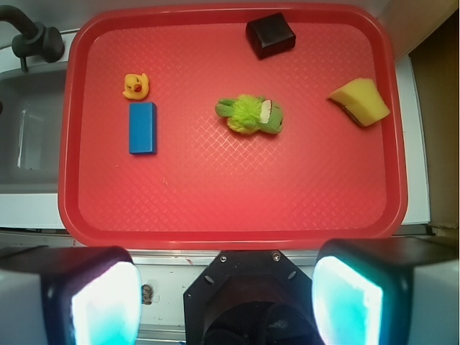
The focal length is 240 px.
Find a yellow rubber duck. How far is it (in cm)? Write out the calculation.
Location: (135, 85)
Edge pixels: (124, 86), (149, 86)
Size in pixels = 149 − 124 = 25 px
Physical size ≈ 2.9 cm
Depth = focal length × physical size ÷ size in pixels = 240 × 2.9 ÷ 25 = 27.8 cm
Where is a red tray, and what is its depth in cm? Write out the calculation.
Location: (230, 208)
Edge pixels: (62, 127), (400, 125)
Size in pixels = √((400 − 62)² + (127 − 125)²) = 338 px
Physical size ≈ 41.5 cm
Depth = focal length × physical size ÷ size in pixels = 240 × 41.5 ÷ 338 = 29.5 cm
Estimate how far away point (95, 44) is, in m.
0.313
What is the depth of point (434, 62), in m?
0.249
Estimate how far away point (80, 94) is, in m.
0.304
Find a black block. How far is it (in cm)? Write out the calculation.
Location: (271, 34)
Edge pixels: (249, 42), (290, 28)
Size in pixels = √((290 − 249)² + (42 − 28)²) = 43 px
Physical size ≈ 5.1 cm
Depth = focal length × physical size ÷ size in pixels = 240 × 5.1 ÷ 43 = 28.5 cm
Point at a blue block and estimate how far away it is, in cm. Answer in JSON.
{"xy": [142, 127], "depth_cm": 28.5}
